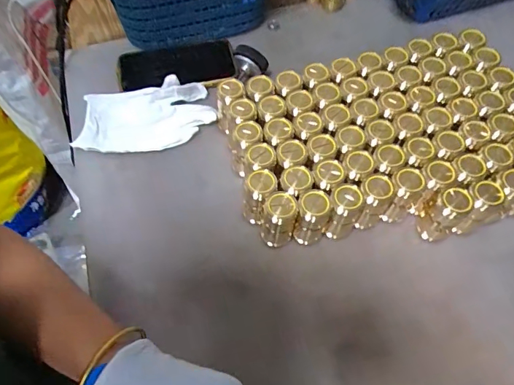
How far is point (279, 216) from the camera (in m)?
0.410
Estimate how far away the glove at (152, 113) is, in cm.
51.7
